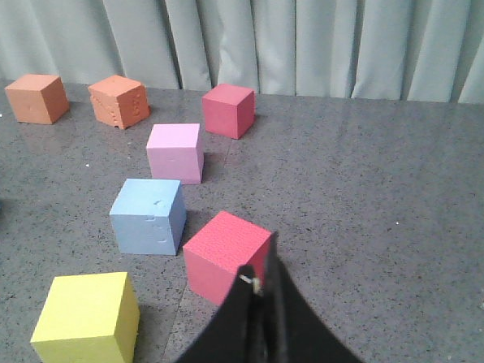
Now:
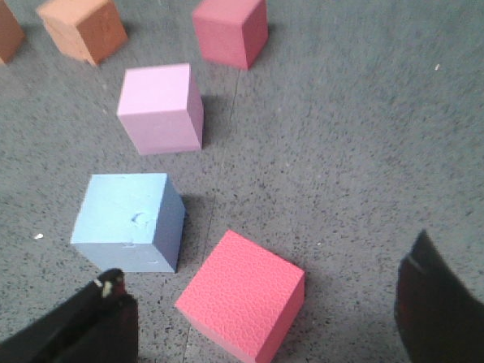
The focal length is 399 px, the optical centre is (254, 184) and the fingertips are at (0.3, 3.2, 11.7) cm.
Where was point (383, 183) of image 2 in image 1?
[331, 209]
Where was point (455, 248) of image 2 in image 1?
[378, 248]
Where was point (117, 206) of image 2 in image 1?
[144, 196]
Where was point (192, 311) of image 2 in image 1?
[195, 250]
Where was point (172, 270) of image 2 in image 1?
[174, 252]
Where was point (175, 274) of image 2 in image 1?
[176, 257]
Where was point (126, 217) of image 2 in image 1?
[150, 202]
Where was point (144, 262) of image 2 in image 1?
[156, 241]
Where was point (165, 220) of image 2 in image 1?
[176, 210]
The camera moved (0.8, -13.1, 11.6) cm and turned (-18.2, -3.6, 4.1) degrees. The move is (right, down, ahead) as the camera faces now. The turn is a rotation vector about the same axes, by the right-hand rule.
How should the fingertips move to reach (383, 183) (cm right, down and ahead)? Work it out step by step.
Match in image 1: (331, 209)
Lens distortion: small
With the camera's turn undone = (331, 209) rotated by (18.2, 3.6, -4.1) degrees = (358, 73)
Shift in y = 73 - 183 = -110 px
Pixels from centre = 73 - 184 = -111 px
Depth = (focal length * move down - pixels from centre * move ahead) / shift = (399 * (-13.1) - (-111) * 11.6) / (-110) = (-5226.9 - (-1287.6)) / (-110) = -3939.3 / (-110) = 35.8 cm
Right of the camera = (x - centre x) * depth / focal length = (383 - 254) * 35.8 / 399 = 11.6 cm
Down from the camera = (y - centre y) * depth / focal length = (183 - 184) * 35.8 / 399 = -0.1 cm
From the fingertips = (right, down, depth) - fingertips = (11.6, -0.1, 35.8) - (0.3, 3.2, 11.7) = (11.3, -3.3, 24.1) cm
If I closed now, would that point be between the fingertips? no
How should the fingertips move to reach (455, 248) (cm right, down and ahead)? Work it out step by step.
Match in image 1: (378, 248)
Lens distortion: small
With the camera's turn undone = (378, 248) rotated by (18.2, 3.6, -4.1) degrees = (406, 110)
Shift in y = 110 - 248 = -138 px
Pixels from centre = 110 - 184 = -74 px
Depth = (focal length * move down - pixels from centre * move ahead) / shift = (399 * (-13.1) - (-74) * 11.6) / (-138) = (-5226.9 - (-858.4)) / (-138) = -4368.5 / (-138) = 31.7 cm
Right of the camera: about 15.8 cm
Down from the camera: about 5.0 cm
From the fingertips = (right, down, depth) - fingertips = (15.8, 5.0, 31.7) - (0.3, 3.2, 11.7) = (15.5, 1.8, 20.0) cm
If I closed now, would that point be between the fingertips? no
